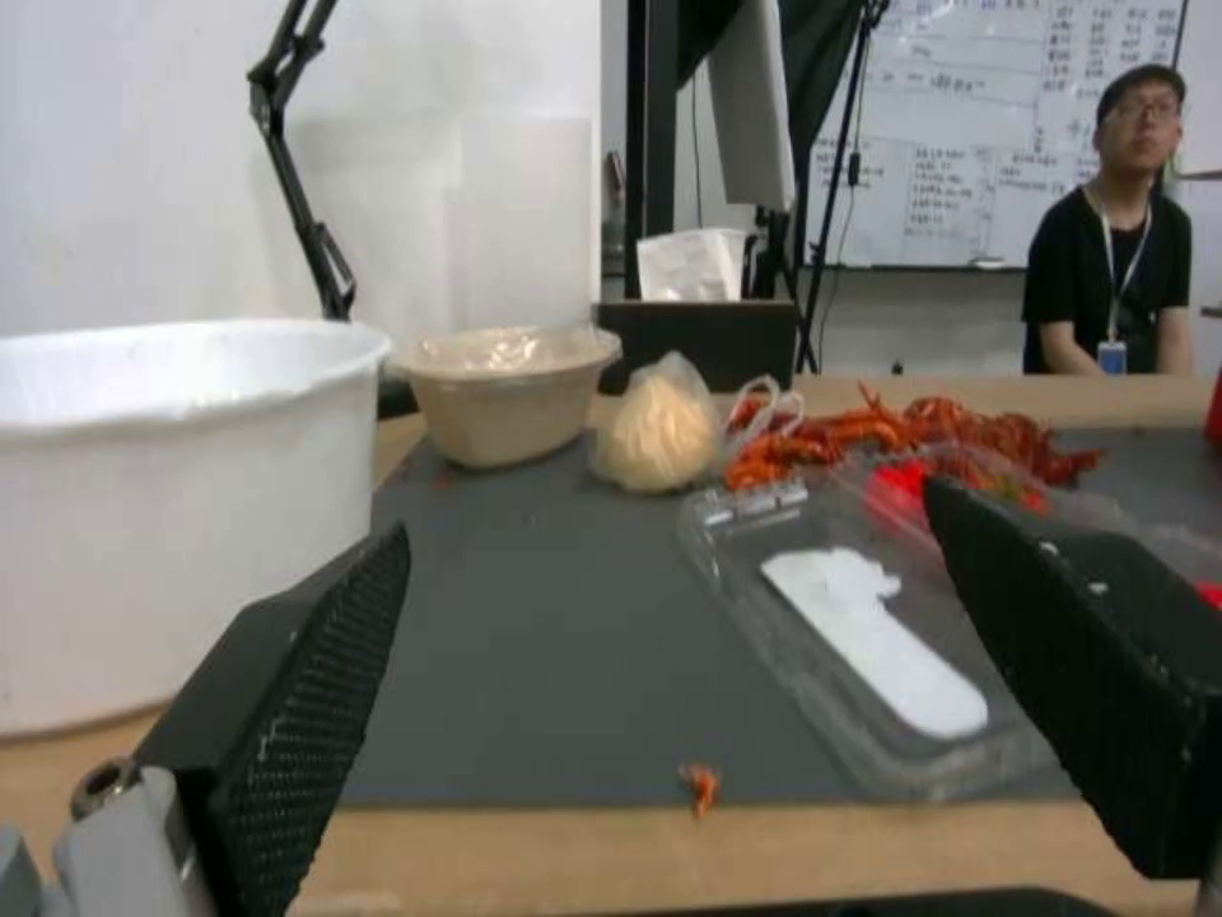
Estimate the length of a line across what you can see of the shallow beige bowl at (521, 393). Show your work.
True size ≈ 13.2 cm
Edge pixels: (421, 406), (596, 384)
Size in pixels = √((596 - 421)² + (406 - 384)²) = 176 px
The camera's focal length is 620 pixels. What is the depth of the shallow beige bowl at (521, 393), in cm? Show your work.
Depth = focal length · true size / size in pixels = 620 · 13.2 / 176 = 46.5 cm
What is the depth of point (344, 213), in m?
0.73
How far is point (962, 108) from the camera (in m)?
2.42
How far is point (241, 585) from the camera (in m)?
0.23
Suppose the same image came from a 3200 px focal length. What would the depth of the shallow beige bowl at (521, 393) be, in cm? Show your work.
Depth = focal length · true size / size in pixels = 3200 · 13.2 / 176 = 240.0 cm
